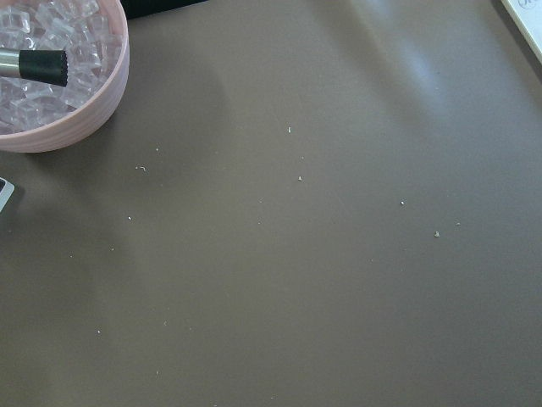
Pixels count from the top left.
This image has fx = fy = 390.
what depth is pixel (x=412, y=38) at
Answer: 49.8 cm
pixel (x=456, y=248) further than 20 cm from cam
Answer: yes
please estimate depth for pixel (x=356, y=254)
Answer: 40.5 cm
Depth estimate for pixel (x=235, y=59), please.
Answer: 46.7 cm
Pick the nearer of pixel (x=291, y=122) and pixel (x=461, y=357).
Answer: pixel (x=461, y=357)
In this picture, how far from the camera is pixel (x=235, y=252)?
Answer: 39.6 cm
what's the real distance pixel (x=456, y=248) to pixel (x=235, y=59)
Answer: 32.8 cm
